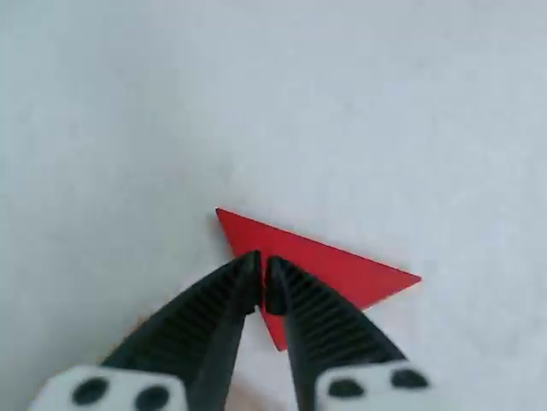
Where along the depth axis is the surface at x=171, y=125, counting from the camera?
Answer:
about 193 mm
Where along the depth axis is the red triangle at x=350, y=272, counting from the camera?
Answer:
about 171 mm
Where along the depth axis is the surface at x=281, y=273, counting from the camera?
Answer:
about 116 mm
Where along the depth axis is the surface at x=43, y=236, counting from the camera?
Answer:
about 183 mm
